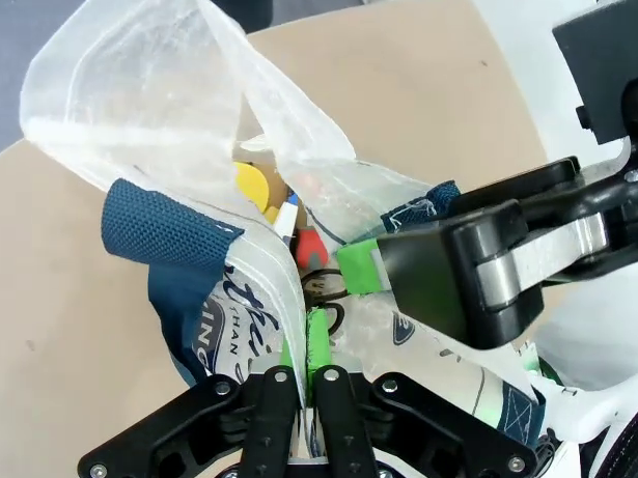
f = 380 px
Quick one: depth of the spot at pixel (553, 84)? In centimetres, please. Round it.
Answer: ~67 centimetres
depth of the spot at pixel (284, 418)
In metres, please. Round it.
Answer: ~0.09 metres
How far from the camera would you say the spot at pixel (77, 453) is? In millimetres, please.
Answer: ~297 millimetres
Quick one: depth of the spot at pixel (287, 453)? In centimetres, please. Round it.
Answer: ~8 centimetres
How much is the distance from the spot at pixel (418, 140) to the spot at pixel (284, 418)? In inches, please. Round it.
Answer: ~19 inches
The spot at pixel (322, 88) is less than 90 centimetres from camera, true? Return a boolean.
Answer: true
